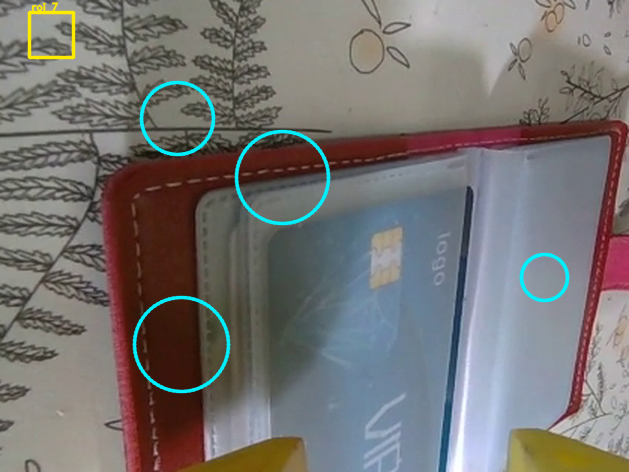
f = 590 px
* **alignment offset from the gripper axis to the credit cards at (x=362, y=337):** left by 0.8 centimeters, up by 0.8 centimeters
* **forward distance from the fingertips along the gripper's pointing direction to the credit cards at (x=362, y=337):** 2.4 centimeters
